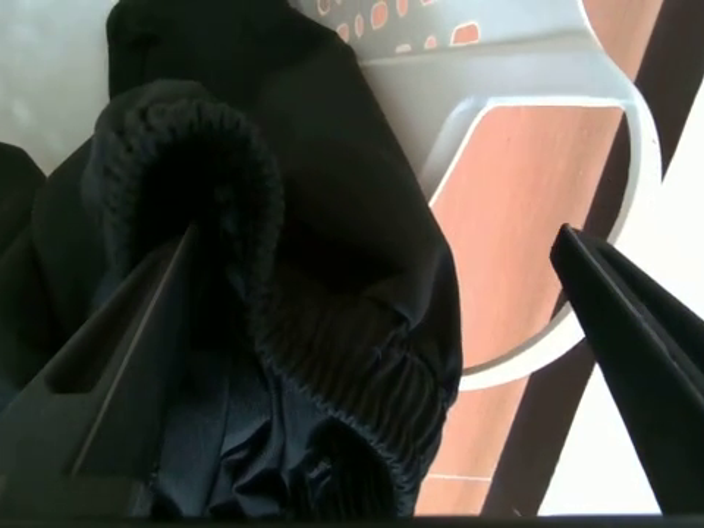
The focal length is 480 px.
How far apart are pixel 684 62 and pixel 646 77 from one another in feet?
0.15

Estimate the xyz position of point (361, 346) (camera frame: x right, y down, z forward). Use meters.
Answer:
(0.003, 0.027, 0.156)

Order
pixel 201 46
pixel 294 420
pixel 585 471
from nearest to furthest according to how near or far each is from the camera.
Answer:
pixel 294 420 < pixel 201 46 < pixel 585 471

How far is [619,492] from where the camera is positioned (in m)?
0.57

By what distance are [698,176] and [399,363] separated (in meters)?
0.56

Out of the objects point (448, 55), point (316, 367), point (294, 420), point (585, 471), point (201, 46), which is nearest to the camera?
point (316, 367)

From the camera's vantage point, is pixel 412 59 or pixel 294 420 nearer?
pixel 294 420

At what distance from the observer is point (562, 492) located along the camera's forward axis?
0.65 m

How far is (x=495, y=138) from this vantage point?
0.62 metres

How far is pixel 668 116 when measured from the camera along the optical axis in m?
0.60

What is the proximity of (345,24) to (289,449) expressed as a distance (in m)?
0.34

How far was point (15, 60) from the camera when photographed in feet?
1.35

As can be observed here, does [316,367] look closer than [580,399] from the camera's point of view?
Yes

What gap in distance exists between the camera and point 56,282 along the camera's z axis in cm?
21.4

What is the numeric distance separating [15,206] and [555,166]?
0.62 meters

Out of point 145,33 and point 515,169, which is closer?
point 145,33

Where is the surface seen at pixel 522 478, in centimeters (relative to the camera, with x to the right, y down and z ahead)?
(25.5, 32.1, 71.3)

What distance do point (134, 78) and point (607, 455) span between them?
0.67 metres

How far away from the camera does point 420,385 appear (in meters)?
0.16

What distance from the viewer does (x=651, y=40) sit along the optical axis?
63.3 cm

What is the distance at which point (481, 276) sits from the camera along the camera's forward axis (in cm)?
66.3

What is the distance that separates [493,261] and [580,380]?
0.20 metres

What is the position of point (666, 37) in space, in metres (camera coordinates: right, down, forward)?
(0.412, -0.297, 0.622)
